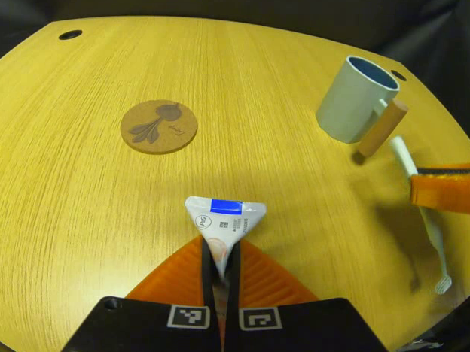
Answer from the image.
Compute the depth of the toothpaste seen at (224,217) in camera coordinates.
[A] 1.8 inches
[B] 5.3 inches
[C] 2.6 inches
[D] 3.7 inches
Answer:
[B]
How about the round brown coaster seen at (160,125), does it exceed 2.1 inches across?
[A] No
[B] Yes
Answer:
[B]
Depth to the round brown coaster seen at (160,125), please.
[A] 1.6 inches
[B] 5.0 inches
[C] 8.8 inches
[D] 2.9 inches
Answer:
[C]
